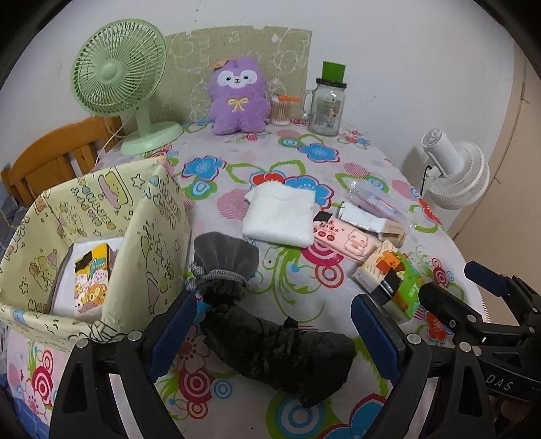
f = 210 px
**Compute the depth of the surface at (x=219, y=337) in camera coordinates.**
The depth is 13 centimetres.

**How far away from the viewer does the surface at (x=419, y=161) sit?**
The surface at (x=419, y=161) sits about 66 centimetres away.

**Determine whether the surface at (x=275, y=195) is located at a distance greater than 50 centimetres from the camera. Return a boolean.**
false

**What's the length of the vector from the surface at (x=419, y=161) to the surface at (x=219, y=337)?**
Straight line: 92 centimetres.

